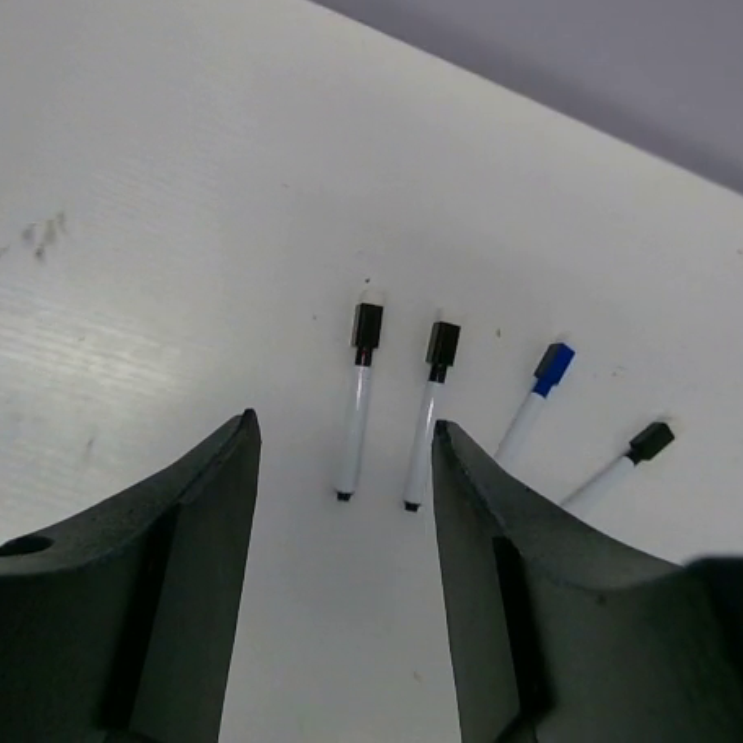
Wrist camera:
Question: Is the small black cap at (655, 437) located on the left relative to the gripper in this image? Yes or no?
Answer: No

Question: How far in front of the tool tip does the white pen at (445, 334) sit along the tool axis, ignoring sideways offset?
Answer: 14.6cm

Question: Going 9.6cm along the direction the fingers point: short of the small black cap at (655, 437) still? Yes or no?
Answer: Yes

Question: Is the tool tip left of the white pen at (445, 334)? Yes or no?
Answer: Yes

